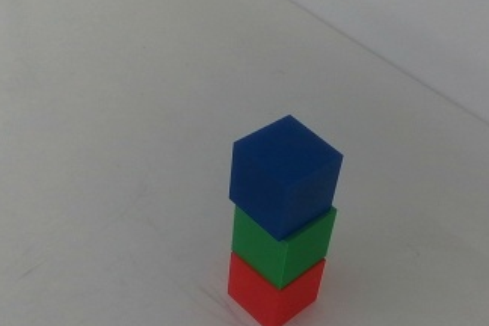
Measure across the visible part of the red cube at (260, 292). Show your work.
Actual span ≈ 6.8 cm
Edge pixels: (228, 290), (316, 297)
Apparent span = √((316 − 228)² + (297 − 290)²) = 88 px
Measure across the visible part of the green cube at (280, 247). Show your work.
Actual span ≈ 6.6 cm
Edge pixels: (233, 247), (326, 247)
Apparent span = 326 − 233 = 93 px
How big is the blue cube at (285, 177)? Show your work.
Actual span ≈ 7.3 cm
Edge pixels: (240, 139), (324, 210)
Apparent span = √((324 − 240)² + (210 − 139)²) = 110 px
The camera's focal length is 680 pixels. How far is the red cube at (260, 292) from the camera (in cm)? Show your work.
Depth = focal length × actual span / apparent span = 680 × 6.8 / 88 = 52.5 cm
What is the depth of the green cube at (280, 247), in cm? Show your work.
Depth = focal length × actual span / apparent span = 680 × 6.6 / 93 = 48.3 cm
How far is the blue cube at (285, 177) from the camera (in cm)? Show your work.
Depth = focal length × actual span / apparent span = 680 × 7.3 / 110 = 45.1 cm
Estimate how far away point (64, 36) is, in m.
0.724
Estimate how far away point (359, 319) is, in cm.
53.0
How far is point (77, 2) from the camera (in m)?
0.774
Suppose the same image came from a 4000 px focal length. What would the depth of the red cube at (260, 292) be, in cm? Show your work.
Depth = focal length × actual span / apparent span = 4000 × 6.8 / 88 = 309.1 cm
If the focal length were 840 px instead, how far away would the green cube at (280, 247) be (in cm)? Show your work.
Depth = focal length × actual span / apparent span = 840 × 6.6 / 93 = 59.6 cm
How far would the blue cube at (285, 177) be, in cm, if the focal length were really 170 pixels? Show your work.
Depth = focal length × actual span / apparent span = 170 × 7.3 / 110 = 11.3 cm
